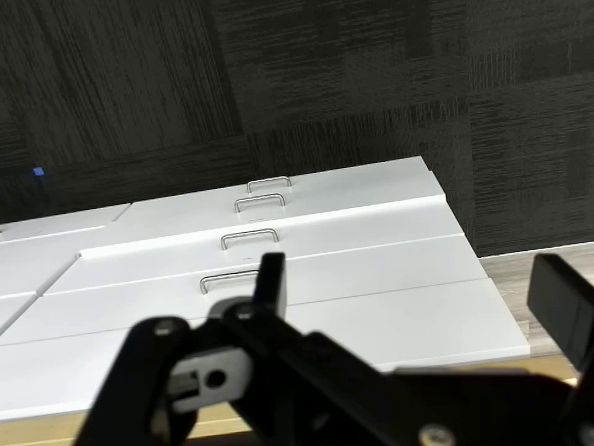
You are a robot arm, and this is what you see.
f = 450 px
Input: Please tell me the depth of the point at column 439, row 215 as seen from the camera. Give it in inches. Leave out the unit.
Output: 33.2
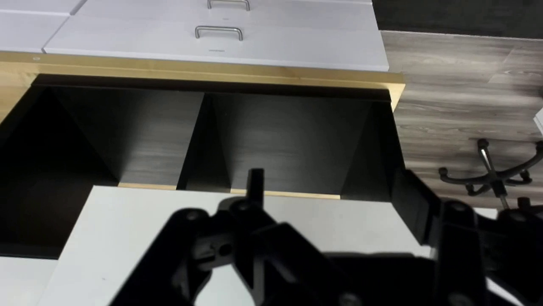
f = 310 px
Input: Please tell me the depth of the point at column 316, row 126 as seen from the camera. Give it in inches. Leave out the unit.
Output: 28.2
